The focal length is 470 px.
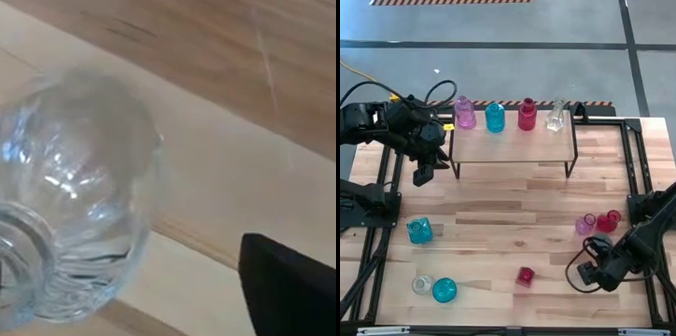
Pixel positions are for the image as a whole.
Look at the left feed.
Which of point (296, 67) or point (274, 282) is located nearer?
point (274, 282)

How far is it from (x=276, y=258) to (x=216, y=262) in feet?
0.296

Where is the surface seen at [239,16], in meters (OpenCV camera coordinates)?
(0.021, -0.046, 0.150)

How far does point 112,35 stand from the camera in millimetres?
154

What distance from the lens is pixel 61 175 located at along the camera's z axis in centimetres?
11.8

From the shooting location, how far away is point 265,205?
173 millimetres

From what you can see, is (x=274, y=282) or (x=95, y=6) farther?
(x=95, y=6)

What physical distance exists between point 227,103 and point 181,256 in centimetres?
6.1

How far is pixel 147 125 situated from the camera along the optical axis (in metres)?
0.165

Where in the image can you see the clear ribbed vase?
(54, 189)

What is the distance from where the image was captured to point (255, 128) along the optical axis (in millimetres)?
163

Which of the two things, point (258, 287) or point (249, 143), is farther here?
point (249, 143)

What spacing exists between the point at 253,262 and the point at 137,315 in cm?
10.7

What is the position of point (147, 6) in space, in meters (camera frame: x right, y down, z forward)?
(-0.007, -0.051, 0.151)

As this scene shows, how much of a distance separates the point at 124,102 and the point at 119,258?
5.9 cm

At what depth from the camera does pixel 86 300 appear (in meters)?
0.125

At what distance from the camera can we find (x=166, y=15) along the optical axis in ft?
0.497

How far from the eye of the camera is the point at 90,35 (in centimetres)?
15.5
